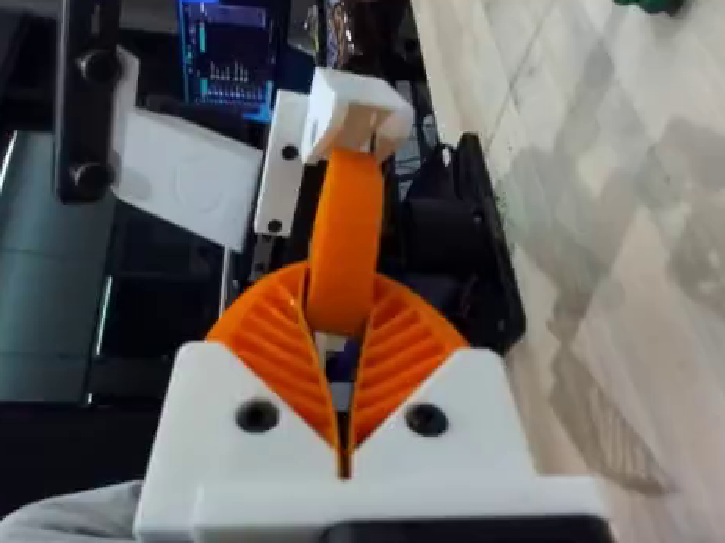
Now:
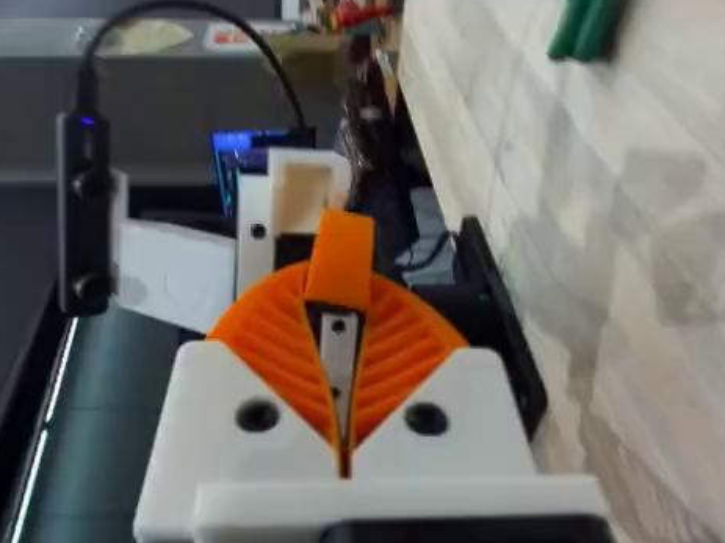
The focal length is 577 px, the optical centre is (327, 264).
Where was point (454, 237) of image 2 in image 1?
[450, 150]
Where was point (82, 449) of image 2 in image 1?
[13, 293]
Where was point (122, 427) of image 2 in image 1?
[56, 275]
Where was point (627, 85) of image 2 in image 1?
[689, 45]
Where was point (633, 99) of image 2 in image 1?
[693, 63]
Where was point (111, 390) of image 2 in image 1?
[45, 237]
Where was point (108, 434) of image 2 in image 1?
[41, 280]
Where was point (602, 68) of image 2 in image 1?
[665, 19]
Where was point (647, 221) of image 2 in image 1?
[677, 191]
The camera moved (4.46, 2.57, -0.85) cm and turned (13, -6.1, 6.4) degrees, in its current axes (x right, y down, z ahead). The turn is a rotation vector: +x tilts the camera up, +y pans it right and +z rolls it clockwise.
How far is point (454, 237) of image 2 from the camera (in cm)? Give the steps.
In image 1: (450, 150)
Lens distortion: small
Without the rotation = (450, 150) rotated by (-13, 6.1, -6.4) degrees = (506, 264)
Shift in x = 506 - 454 = 52 px
Pixels from centre = 506 - 327 = 179 px
Depth = (focal length * move right - pixels from centre * move ahead) / shift = (577 * 4.46 - 179 * (-0.85)) / 52 = (2573.42 - (-152.15)) / 52 = 2725.57 / 52 = 52.4 cm
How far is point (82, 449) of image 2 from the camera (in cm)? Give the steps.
In image 1: (13, 293)
Lens distortion: small
Without the rotation = (13, 293) rotated by (-13, 6.1, -6.4) degrees = (89, 455)
Shift in x = 89 - 82 = 7 px, too small to triangulate
Estimated depth ~ 327.4 cm
